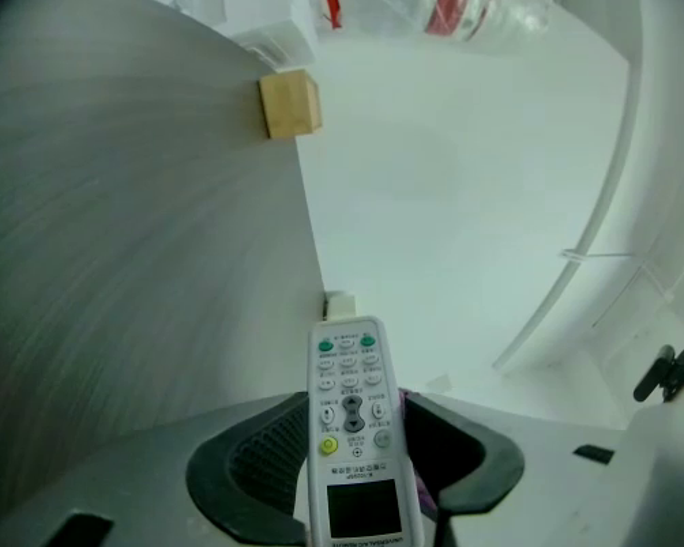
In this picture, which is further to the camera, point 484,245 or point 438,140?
point 484,245

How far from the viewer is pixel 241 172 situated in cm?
25.4

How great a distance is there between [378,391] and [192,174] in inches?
9.00

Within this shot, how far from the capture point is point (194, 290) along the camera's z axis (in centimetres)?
15.8

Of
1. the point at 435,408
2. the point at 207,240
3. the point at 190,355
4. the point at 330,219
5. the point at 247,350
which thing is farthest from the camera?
the point at 330,219

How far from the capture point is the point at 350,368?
0.099 m

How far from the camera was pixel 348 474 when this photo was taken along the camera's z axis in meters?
0.065

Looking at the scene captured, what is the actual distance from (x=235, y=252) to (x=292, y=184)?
338 mm

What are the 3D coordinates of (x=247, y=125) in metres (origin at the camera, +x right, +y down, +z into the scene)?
(-0.141, -0.222, 0.262)

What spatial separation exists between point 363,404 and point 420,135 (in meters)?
0.691

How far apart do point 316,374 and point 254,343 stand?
18.9 cm

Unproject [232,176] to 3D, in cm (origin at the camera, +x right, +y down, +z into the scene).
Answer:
(-13.6, -12.3, 23.1)

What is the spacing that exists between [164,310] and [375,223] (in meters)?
0.672

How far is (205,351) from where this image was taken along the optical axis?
0.521 feet

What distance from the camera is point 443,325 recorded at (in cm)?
107.7

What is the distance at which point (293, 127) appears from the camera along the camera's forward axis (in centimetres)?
33.7

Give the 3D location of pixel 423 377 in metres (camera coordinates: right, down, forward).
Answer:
(0.678, 0.867, 1.504)

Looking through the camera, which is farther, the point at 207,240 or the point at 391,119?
the point at 391,119

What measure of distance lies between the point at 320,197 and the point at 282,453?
679 mm

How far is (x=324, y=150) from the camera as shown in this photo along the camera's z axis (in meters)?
0.571

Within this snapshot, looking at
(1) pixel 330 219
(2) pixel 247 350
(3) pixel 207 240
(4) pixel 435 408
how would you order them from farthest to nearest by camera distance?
1. (1) pixel 330 219
2. (2) pixel 247 350
3. (3) pixel 207 240
4. (4) pixel 435 408

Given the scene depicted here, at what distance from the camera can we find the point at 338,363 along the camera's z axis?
10.0cm
